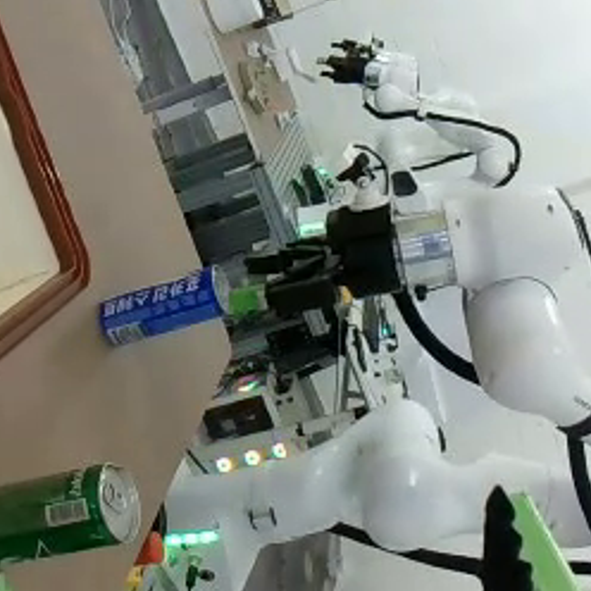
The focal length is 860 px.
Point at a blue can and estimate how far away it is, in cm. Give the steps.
Pixel: (151, 310)
Edge pixels: (101, 324), (227, 289)
Size in pixels = √((227 − 101)² + (324 − 289)²) = 131 px
True size ≈ 13.3 cm
Depth = focal length × true size / size in pixels = 860 × 13.3 / 131 = 87.3 cm
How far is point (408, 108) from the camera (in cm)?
263.9
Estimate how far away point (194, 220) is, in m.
2.94
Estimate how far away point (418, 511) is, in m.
1.00
